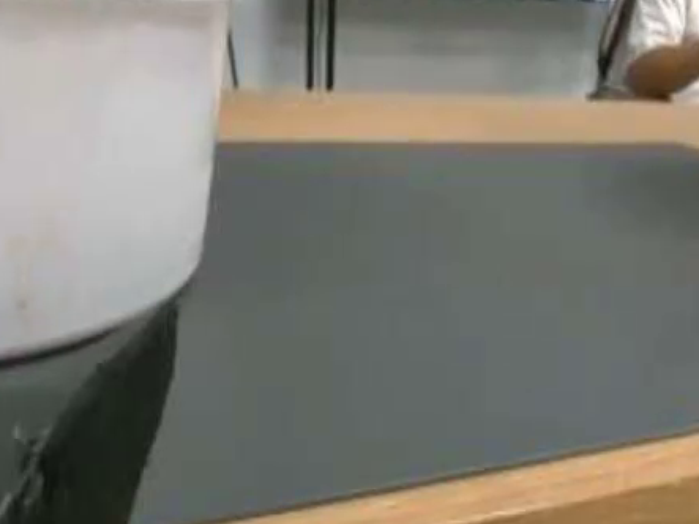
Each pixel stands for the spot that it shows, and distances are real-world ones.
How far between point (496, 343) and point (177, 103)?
147 mm

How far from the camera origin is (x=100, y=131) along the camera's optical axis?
0.268 meters

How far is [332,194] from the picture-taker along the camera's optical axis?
1.633ft

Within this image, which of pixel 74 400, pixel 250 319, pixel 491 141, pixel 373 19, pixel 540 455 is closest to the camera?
pixel 74 400

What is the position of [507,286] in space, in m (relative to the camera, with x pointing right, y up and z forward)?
(0.080, -0.009, 0.380)

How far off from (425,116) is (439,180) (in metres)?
0.240

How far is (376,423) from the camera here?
0.265 m

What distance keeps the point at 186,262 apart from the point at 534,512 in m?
0.169

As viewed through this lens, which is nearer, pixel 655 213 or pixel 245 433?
pixel 245 433

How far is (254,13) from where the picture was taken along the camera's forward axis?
3044 millimetres

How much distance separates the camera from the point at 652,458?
26.2 cm

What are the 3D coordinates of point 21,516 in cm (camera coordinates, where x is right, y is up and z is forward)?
(-3.6, -2.1, 8.6)

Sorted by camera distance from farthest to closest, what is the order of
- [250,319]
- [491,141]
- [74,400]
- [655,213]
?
[491,141], [655,213], [250,319], [74,400]

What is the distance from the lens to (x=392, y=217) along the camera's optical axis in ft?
1.526

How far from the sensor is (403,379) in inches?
11.52

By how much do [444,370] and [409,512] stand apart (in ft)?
0.258

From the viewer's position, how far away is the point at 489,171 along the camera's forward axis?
0.586 m

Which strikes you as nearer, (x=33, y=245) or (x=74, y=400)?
(x=74, y=400)

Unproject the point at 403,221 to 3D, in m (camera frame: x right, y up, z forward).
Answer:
(0.034, 0.017, 0.460)

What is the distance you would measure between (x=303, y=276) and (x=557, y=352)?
4.93 inches

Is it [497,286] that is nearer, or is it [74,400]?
[74,400]

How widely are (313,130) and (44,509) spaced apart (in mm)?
601

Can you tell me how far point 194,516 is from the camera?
0.218 metres
